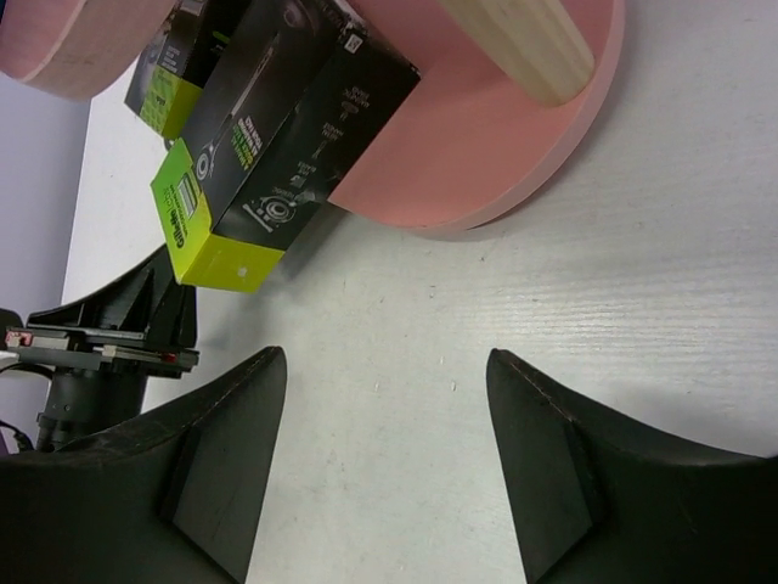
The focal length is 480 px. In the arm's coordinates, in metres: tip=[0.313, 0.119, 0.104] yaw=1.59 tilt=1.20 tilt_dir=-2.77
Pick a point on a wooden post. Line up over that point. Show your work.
Wooden post: at (530, 37)
Spot straight below the gripper: (527, 361)
Offset right in the image ≈ 0.043 m
Offset up in the image ≈ 0.108 m
Image right, in the arm's axes = (cos(yaw), sin(yaw)) = (cos(1.59), sin(1.59)) = (-0.019, 1.000)
Image up, in the arm's axes = (-sin(yaw), cos(yaw)) = (-1.000, -0.019)
Move = offset right × image right + offset up × image up = 0.043 × (-0.019, 1.000) + 0.108 × (-1.000, -0.019) = (-0.109, 0.041) m
New position = tip + move = (0.313, 0.119) + (-0.109, 0.041) = (0.204, 0.160) m
Length of the move = √((-0.109)² + 0.041²) = 0.116 m
Already lined up (within 0.02 m)? 0.116 ≥ 0.02, so no
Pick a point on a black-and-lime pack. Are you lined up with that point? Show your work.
Black-and-lime pack: at (304, 88)
Spot straight below the gripper: (527, 361)
Offset right in the image ≈ -0.068 m
Offset up in the image ≈ 0.132 m
Image right, in the arm's axes = (cos(yaw), sin(yaw)) = (cos(1.59), sin(1.59)) = (-0.019, 1.000)
Image up, in the arm's axes = (-sin(yaw), cos(yaw)) = (-1.000, -0.019)
Move = offset right × image right + offset up × image up = -0.068 × (-0.019, 1.000) + 0.132 × (-1.000, -0.019) = (-0.131, -0.071) m
New position = tip + move = (0.313, 0.119) + (-0.131, -0.071) = (0.182, 0.048) m
Length of the move = √((-0.131)² + (-0.071)²) = 0.149 m
Lined up (within 0.02 m)? 0.149 ≥ 0.02, so no
